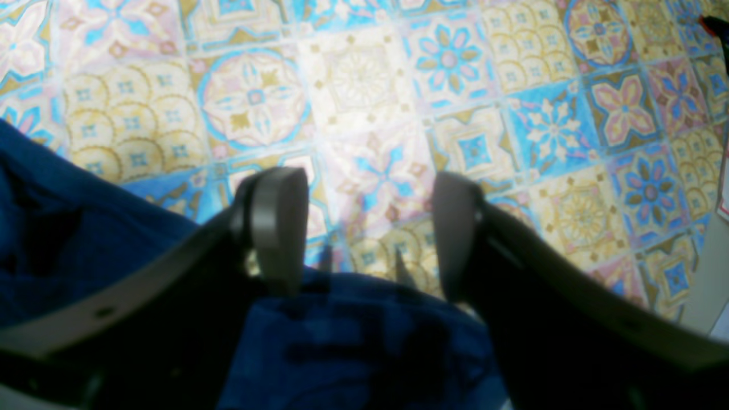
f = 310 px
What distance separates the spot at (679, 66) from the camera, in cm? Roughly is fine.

35 centimeters.

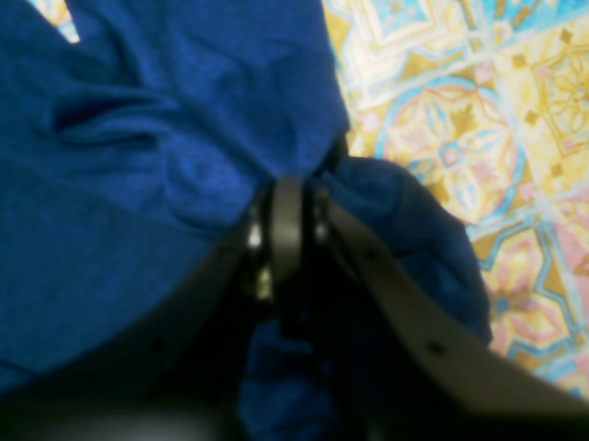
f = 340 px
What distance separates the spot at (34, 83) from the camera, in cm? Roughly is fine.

16 centimeters.

